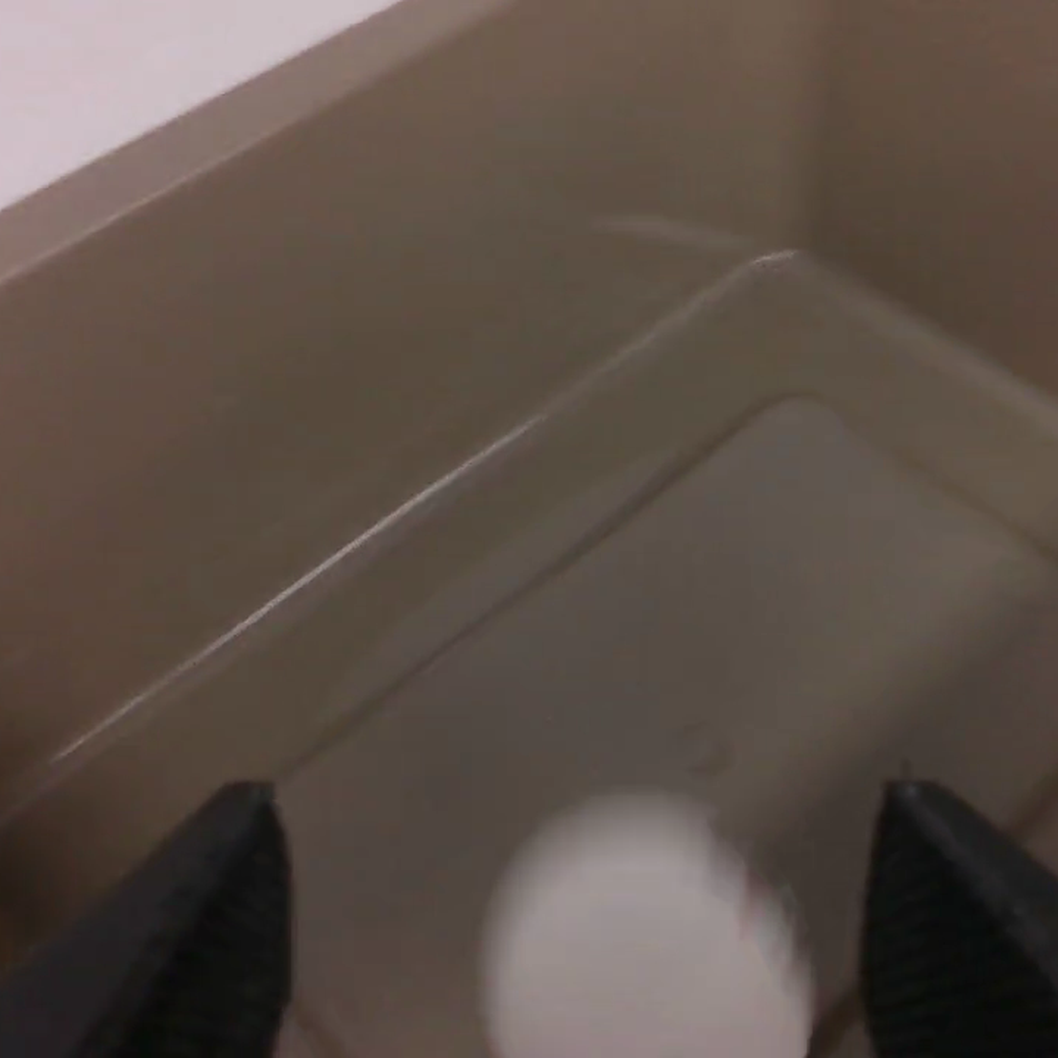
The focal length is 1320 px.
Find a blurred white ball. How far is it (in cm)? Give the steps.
Position in the image: (638, 926)
Edges: (485, 925), (794, 925)
Size in the image = 794 - 485 = 309 px
Real size ~ 5.3 cm
Depth = focal length * real size / size in the image = 1320 * 5.3 / 309 = 22.6 cm
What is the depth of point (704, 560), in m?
0.277
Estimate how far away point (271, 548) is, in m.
0.266
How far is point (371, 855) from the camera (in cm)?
23.9
